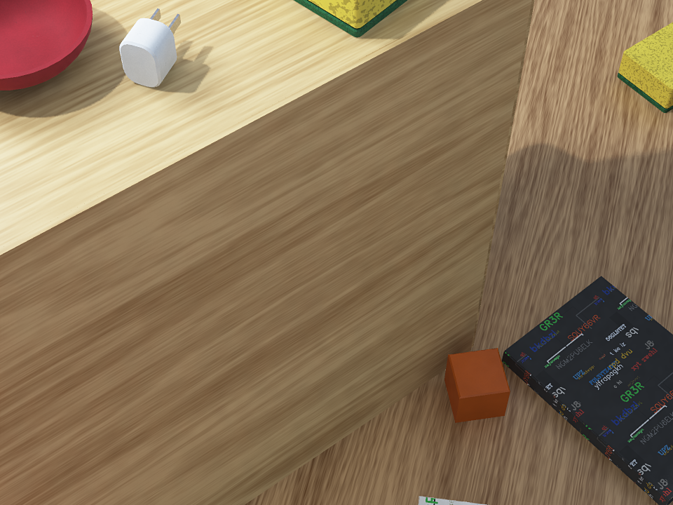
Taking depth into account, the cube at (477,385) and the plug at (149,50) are 48 centimeters apart.
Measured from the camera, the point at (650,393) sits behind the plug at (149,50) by 39 centimeters.
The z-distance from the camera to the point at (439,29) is 69 centimeters.
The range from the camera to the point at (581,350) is 104 centimeters.
